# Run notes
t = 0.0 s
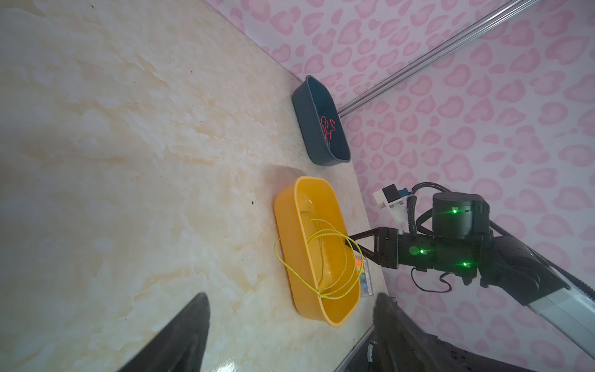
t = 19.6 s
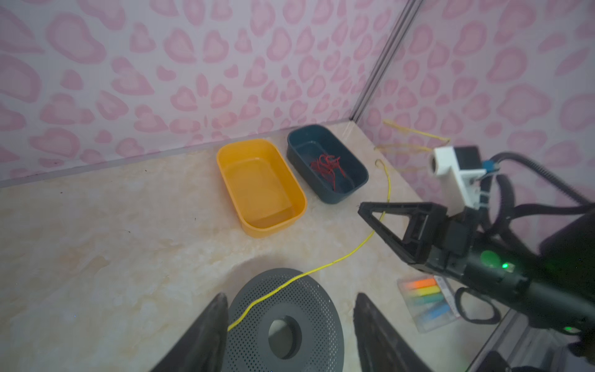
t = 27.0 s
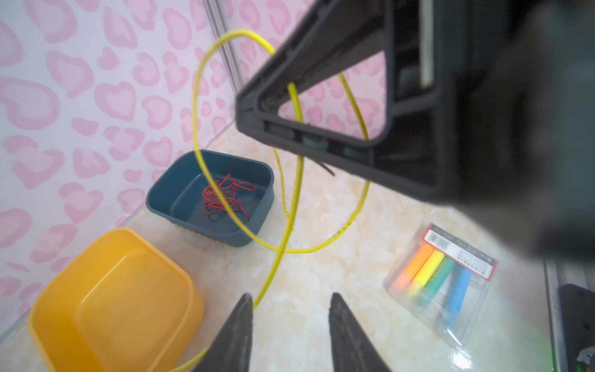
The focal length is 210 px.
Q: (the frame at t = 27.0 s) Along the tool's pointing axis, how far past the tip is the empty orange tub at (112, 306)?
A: About 0.173 m along the axis.
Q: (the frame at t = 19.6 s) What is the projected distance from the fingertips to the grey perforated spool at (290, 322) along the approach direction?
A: That'd be 0.167 m.
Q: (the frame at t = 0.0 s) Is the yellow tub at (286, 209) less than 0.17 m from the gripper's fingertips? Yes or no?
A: No
